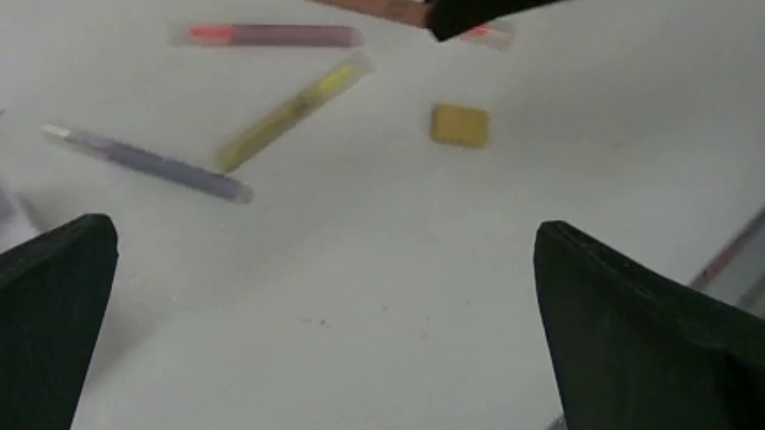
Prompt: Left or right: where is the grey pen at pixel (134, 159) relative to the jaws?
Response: left

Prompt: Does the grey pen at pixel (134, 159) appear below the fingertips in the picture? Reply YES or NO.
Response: NO

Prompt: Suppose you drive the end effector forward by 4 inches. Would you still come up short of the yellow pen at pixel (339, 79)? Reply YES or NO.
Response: YES

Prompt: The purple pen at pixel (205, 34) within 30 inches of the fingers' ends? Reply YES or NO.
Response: YES

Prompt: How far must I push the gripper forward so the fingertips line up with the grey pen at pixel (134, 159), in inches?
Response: 6.4 inches

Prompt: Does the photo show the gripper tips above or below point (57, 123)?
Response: below

